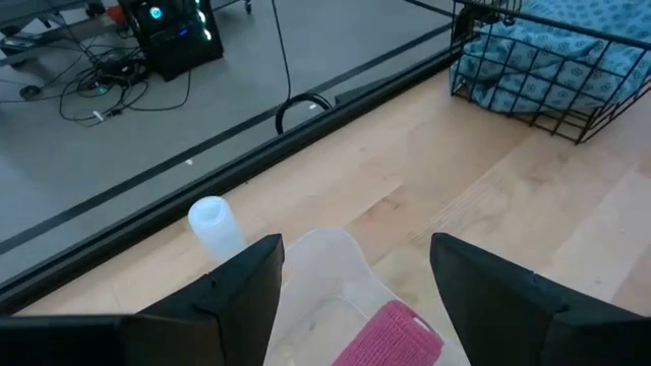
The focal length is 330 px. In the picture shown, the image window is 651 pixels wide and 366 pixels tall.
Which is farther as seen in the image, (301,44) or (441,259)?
(301,44)

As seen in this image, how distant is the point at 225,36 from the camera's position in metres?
2.521

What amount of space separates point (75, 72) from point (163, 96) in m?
0.854

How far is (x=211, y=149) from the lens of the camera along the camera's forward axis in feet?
5.545

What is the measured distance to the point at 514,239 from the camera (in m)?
0.293

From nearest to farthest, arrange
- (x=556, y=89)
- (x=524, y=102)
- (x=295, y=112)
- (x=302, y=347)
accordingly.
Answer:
1. (x=302, y=347)
2. (x=556, y=89)
3. (x=524, y=102)
4. (x=295, y=112)

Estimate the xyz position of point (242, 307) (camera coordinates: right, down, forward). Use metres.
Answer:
(-0.018, 0.026, 0.069)

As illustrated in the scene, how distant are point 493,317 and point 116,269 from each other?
0.322 m

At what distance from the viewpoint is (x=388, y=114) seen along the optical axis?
16.40 inches

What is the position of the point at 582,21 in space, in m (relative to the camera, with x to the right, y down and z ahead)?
(0.322, -0.208, 0.413)

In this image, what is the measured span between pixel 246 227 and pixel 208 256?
4.4 cm

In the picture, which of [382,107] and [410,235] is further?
[382,107]

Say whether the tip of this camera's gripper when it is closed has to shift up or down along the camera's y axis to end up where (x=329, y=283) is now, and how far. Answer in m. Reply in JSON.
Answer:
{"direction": "down", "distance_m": 0.062}

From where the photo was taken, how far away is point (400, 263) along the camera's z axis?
284 mm

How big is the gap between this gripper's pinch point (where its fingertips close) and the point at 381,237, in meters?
0.198

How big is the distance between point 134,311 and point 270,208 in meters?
0.144

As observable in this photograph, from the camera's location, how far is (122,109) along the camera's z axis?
1.993 metres

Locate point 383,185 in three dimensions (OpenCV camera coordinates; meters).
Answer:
(0.058, -0.001, 0.342)

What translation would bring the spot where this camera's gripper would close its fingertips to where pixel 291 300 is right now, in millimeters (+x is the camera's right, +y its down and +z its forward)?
(-40, 74, 159)

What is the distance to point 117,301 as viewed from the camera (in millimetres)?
276

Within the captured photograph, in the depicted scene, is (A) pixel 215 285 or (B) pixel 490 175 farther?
(B) pixel 490 175

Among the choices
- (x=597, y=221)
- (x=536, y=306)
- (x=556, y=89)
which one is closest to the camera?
(x=536, y=306)

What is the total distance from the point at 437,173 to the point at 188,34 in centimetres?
235.9

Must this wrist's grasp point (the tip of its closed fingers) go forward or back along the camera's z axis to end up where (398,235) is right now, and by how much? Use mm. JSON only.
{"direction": "forward", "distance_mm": 193}

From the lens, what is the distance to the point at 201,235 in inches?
10.26

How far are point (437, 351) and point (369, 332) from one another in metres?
0.041

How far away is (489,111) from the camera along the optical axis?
1.346 feet
